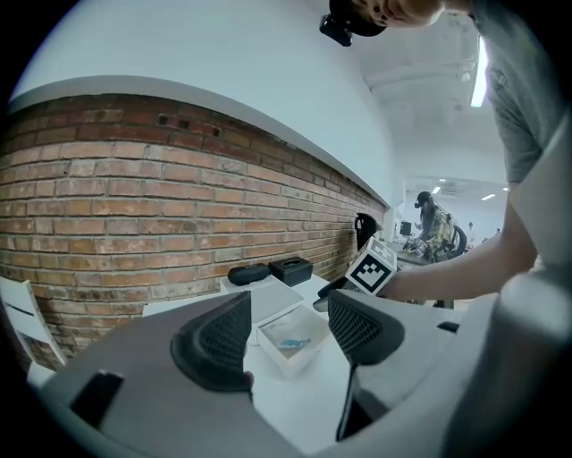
What margin of depth does point (x=357, y=200) have over point (x=317, y=268)?
347 mm
How much more distant from the viewpoint is point (x=402, y=190) than point (x=289, y=232)?
1414 mm
Which one's nearer, point (x=373, y=140) or point (x=290, y=267)?
point (x=290, y=267)
Give me the range from the camera to point (x=302, y=182).
719 mm
